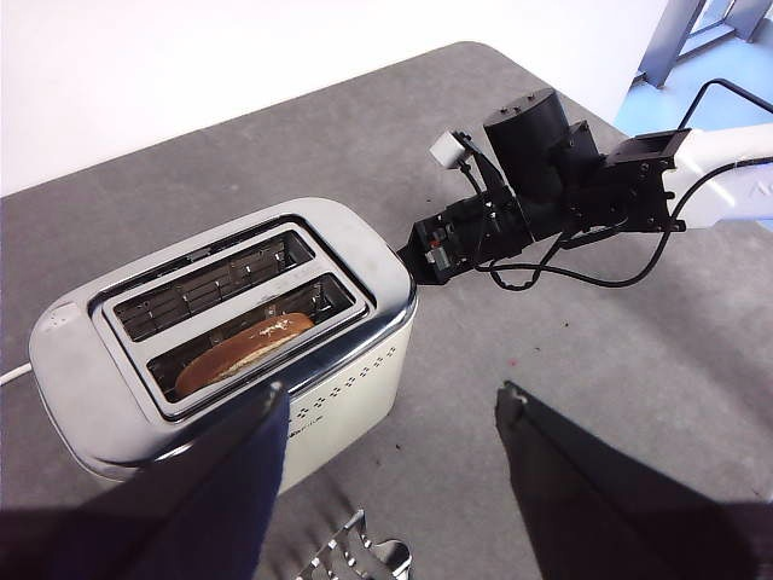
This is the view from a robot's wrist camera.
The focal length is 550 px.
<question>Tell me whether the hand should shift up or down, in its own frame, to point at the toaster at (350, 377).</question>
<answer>Shift down.</answer>
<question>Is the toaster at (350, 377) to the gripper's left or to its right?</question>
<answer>It's left for the toaster at (350, 377).</answer>
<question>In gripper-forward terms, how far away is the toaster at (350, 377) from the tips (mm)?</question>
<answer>Close to 237mm.</answer>
